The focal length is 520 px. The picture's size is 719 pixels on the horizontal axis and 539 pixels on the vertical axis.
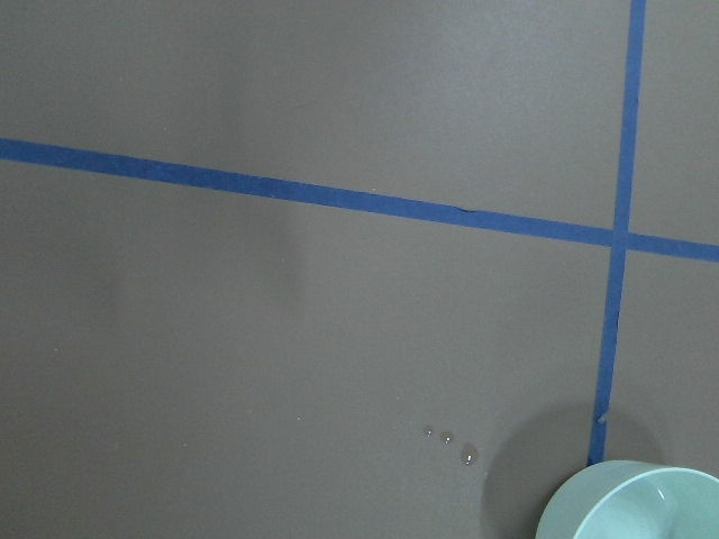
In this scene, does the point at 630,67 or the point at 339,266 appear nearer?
the point at 339,266

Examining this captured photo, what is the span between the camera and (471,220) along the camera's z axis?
11.30 inches

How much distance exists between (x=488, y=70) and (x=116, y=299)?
0.23m

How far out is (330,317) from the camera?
0.899 ft

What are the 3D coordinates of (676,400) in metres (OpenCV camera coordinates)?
(0.189, 0.077, 0.310)

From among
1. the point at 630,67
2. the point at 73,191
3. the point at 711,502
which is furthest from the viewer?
the point at 630,67

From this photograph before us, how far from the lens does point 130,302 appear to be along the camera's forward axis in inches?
10.12

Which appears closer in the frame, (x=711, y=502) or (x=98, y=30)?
(x=98, y=30)

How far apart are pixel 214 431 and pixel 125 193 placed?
0.416ft

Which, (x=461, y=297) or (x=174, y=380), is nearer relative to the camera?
(x=174, y=380)

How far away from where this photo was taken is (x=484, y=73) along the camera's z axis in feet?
0.95

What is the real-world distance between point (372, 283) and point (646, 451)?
0.632ft

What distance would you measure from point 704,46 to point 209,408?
35.4 centimetres

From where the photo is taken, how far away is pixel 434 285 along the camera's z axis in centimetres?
28.4

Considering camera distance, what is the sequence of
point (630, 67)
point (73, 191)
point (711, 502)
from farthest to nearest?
point (630, 67) > point (711, 502) > point (73, 191)

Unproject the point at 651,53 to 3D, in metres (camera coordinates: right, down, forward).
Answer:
(0.172, -0.129, 0.306)

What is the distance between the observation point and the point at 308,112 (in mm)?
272

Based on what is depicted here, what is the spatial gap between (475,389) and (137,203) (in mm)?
202

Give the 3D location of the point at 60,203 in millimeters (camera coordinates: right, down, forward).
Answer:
(-145, -33, 252)

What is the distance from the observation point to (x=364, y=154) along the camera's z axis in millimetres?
277

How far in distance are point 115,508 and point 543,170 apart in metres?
0.29

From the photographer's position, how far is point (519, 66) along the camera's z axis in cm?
29.2

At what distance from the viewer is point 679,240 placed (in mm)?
310
